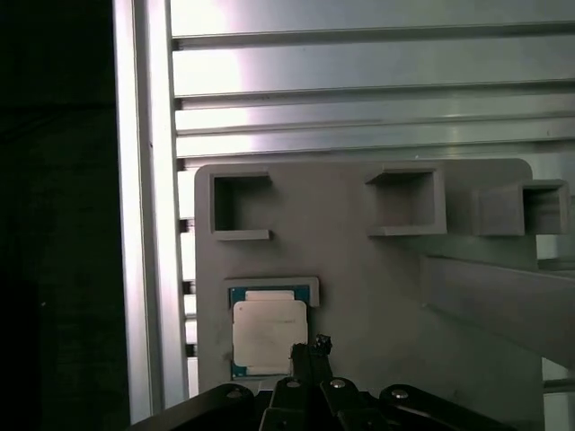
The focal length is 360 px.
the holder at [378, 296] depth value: 22 centimeters
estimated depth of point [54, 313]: 105 centimeters
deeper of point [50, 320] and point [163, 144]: point [50, 320]
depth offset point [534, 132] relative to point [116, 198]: -83 centimeters
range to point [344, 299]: 22 centimeters
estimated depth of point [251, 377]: 21 centimeters
